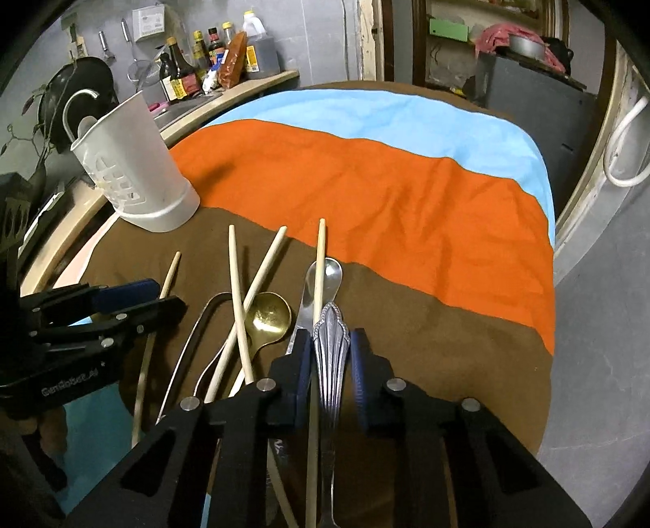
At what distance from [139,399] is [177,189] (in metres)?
0.177

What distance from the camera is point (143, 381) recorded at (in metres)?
0.114

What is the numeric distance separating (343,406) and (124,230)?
289 millimetres

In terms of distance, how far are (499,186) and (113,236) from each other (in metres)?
0.422

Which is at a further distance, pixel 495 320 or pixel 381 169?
pixel 381 169

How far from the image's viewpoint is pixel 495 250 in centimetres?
15.5

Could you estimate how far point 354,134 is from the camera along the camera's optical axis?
25.2 cm

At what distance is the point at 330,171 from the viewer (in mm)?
213

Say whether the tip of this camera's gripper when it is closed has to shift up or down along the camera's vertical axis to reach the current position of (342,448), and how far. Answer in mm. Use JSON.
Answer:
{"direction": "down", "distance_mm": 43}

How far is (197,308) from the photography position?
14.5 cm

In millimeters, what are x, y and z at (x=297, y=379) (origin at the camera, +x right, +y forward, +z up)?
(-10, 79, -36)

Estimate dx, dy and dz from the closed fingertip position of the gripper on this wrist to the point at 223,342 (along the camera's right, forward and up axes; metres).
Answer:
(-0.060, 0.002, -0.003)

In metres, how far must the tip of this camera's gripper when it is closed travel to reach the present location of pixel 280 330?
0.026

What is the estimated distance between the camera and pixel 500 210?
17.4 cm

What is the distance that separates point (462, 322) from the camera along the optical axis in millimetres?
128

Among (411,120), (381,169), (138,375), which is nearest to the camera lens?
(138,375)

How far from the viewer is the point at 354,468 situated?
0.089 m

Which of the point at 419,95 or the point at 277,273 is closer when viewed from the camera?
the point at 277,273

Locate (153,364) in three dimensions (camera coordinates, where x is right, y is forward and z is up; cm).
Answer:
(-11.0, 12.3, -5.7)

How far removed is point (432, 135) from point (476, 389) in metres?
0.260

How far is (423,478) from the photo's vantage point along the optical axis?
0.038 metres

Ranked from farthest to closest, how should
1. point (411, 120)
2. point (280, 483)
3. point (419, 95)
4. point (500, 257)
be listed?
point (419, 95), point (411, 120), point (500, 257), point (280, 483)

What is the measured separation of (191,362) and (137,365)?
1.84 inches

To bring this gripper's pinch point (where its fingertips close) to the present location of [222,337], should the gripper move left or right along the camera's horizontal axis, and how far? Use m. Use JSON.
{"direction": "left", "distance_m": 0.061}

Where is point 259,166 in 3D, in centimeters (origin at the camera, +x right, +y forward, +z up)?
(-6.9, 23.2, 11.0)

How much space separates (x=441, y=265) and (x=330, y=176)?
0.397 ft

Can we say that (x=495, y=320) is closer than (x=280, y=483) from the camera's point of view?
No
